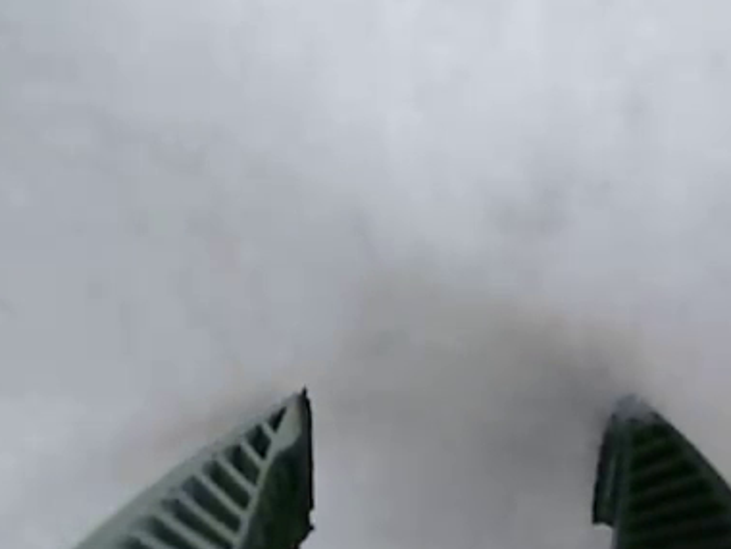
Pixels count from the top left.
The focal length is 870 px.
The depth at pixel (x=268, y=243) is 122 millimetres.
The estimated depth of pixel (x=437, y=170) from the camera is 120 millimetres.
distance from pixel (x=268, y=243) to pixel (x=437, y=170) is roughly 26 millimetres
The camera sees pixel (x=554, y=395) at a depth of 128 millimetres.
The camera is separated from pixel (x=481, y=141) by 119 millimetres.
A string stretched from pixel (x=578, y=313) to pixel (x=714, y=116) would measure 32 millimetres.
Between pixel (x=481, y=141) and pixel (x=299, y=334), the distance is 37 millimetres.
Pixel (x=578, y=313) lies at roughly 125 millimetres from the camera.
